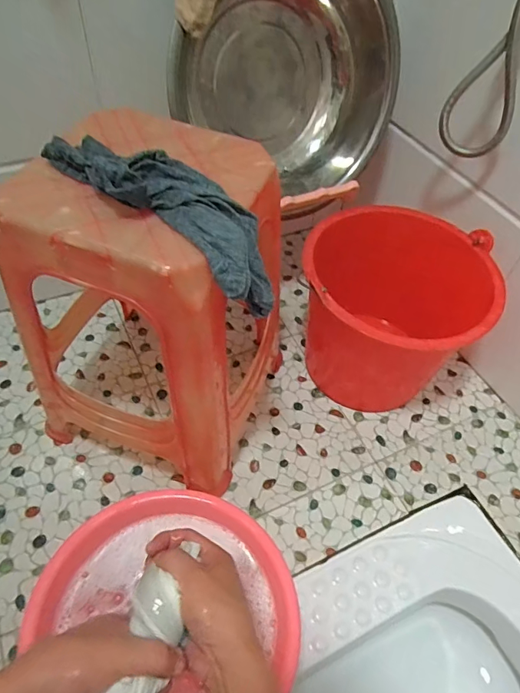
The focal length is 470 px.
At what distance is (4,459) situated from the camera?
729 mm

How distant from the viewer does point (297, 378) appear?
34.99 inches

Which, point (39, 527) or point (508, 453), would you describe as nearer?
point (39, 527)

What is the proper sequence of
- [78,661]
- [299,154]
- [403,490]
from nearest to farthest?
[78,661] < [403,490] < [299,154]

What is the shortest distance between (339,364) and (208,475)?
276mm

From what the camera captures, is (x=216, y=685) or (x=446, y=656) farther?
(x=446, y=656)

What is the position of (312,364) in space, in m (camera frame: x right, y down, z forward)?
(0.098, 0.034, 0.863)

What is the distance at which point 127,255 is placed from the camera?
0.43m

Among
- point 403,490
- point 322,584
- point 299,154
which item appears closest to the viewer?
point 322,584

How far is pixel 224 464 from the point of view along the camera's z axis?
720mm

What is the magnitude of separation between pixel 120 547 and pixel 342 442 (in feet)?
1.30

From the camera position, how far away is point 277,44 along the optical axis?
78.9 centimetres

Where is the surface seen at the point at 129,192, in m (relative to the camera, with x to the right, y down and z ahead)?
(-0.121, -0.143, 0.435)

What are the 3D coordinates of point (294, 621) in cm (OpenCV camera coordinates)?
(4.1, 33.1, 55.3)

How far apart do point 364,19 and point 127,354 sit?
26.87 inches

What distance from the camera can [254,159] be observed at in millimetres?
540

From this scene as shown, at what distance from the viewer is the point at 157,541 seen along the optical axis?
423mm

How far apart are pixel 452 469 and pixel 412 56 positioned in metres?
0.72

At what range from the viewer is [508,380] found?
2.853 ft

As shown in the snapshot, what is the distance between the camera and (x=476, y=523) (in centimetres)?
73.0

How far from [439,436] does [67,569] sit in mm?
629

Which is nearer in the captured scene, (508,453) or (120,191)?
(120,191)

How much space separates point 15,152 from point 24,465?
2.055ft
